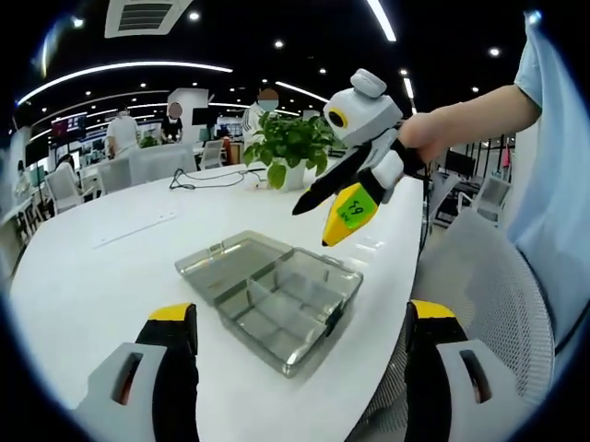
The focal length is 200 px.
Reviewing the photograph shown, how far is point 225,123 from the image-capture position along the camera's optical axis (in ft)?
15.734

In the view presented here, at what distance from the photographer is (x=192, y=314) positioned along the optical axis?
0.085 m

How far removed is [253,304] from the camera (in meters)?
0.238

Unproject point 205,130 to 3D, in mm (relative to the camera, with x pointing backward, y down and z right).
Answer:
(-3260, -1790, -1895)

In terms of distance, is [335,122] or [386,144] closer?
[386,144]

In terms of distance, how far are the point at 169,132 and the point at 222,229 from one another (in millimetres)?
3914

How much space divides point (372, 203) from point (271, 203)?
1.588 feet

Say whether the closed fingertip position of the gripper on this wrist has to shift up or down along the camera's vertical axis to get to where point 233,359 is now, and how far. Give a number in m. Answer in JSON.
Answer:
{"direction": "down", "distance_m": 0.093}

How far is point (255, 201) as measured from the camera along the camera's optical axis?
616mm

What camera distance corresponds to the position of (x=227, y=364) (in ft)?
0.505

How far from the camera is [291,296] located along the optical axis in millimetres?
264

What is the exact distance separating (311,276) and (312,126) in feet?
1.863

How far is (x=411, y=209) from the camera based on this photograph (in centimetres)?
67.6

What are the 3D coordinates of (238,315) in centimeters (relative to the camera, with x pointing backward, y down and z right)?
(-21.9, 12.3, -7.9)

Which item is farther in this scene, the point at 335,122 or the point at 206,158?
the point at 206,158

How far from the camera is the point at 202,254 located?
0.937ft

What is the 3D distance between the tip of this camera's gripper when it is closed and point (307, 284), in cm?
17.8

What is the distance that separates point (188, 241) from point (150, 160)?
35.03 inches

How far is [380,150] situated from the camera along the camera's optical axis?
16.0 centimetres

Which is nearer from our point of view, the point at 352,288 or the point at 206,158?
the point at 352,288

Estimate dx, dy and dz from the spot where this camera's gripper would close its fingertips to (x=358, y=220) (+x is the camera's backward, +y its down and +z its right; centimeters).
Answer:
(-3.2, -5.8, 4.2)

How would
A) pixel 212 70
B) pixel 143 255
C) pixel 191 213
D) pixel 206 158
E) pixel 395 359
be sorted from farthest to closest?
pixel 212 70 → pixel 206 158 → pixel 191 213 → pixel 143 255 → pixel 395 359

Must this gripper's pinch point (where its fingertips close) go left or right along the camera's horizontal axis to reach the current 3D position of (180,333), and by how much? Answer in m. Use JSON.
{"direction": "left", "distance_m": 0.055}

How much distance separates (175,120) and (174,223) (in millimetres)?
3953

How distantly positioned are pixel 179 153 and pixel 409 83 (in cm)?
488.8

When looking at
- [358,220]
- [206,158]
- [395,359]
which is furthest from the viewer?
[206,158]

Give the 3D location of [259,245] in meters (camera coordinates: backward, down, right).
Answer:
(-0.338, 0.046, -0.072)
